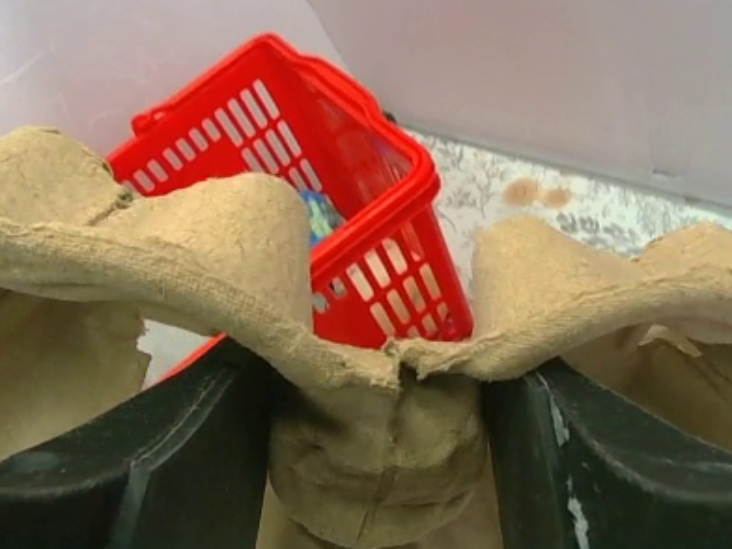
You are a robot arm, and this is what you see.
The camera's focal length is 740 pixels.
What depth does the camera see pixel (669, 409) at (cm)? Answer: 14.1cm
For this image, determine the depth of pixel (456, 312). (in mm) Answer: 590mm
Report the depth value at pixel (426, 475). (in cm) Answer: 11.5cm
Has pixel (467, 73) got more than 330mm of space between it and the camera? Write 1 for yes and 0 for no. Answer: 1
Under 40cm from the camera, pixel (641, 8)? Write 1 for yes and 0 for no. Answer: 0
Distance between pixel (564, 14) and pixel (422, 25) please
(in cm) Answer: 18.1cm
